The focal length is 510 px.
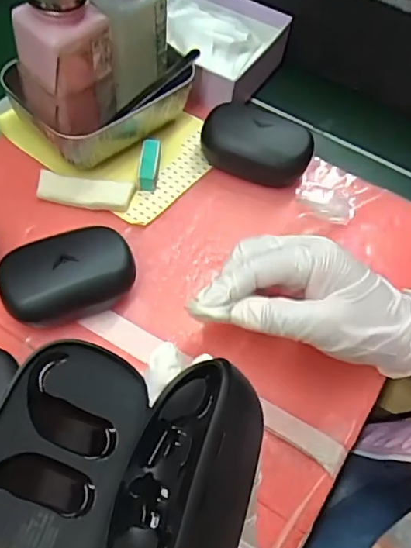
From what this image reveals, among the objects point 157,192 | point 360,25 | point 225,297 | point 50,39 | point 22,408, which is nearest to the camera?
point 22,408

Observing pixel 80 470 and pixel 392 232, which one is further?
pixel 392 232

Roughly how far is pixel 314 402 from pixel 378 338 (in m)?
0.066

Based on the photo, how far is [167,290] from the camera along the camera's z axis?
35.1 cm

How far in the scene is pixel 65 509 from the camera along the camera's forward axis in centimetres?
17.8

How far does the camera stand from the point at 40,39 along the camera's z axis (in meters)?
0.322

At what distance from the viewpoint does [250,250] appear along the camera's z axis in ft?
0.997

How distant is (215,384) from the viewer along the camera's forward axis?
0.560 feet

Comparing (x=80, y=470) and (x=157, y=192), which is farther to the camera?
(x=157, y=192)

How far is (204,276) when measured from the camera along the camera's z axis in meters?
0.359

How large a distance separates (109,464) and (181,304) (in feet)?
0.538

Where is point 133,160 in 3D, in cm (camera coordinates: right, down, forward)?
(-5.8, -9.1, 41.0)

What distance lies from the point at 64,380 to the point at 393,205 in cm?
31.7

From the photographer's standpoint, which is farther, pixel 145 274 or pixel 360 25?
pixel 360 25

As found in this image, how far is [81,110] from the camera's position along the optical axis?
366mm

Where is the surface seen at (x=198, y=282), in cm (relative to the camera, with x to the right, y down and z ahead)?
(-0.5, 0.6, 35.5)

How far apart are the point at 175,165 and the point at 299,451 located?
0.767 ft

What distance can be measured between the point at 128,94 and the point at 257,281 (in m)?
0.194

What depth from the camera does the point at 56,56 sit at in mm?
325

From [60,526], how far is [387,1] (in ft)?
1.483

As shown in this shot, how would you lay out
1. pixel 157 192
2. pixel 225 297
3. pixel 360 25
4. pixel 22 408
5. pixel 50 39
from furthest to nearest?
pixel 360 25 > pixel 157 192 > pixel 50 39 > pixel 225 297 > pixel 22 408

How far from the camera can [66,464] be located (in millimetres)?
185

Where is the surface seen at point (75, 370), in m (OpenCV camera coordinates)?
(-0.053, 0.039, 0.201)
